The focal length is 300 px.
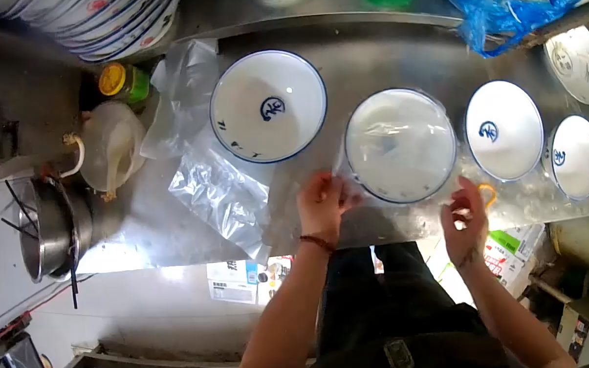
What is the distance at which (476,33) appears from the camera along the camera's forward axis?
12.76 inches

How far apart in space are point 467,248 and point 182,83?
530mm

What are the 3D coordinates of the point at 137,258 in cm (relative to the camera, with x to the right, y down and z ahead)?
(-35.6, 15.0, 59.1)

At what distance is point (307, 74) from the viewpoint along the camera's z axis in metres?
0.451

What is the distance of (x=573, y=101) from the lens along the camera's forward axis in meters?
0.479

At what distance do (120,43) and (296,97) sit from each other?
11.70 inches

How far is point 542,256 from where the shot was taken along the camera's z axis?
1275 mm

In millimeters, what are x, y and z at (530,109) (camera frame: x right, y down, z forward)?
(484, -181, 482)

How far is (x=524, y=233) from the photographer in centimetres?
127.6

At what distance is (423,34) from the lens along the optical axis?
54.4 cm

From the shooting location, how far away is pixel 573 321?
2.621 feet

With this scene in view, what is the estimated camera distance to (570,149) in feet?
1.522

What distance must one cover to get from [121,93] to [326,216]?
0.443 m

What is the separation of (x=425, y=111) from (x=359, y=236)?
256 mm

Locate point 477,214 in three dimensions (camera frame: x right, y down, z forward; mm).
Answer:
(261, 38, 375)

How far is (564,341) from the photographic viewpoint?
826mm

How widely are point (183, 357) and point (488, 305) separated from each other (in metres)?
1.738
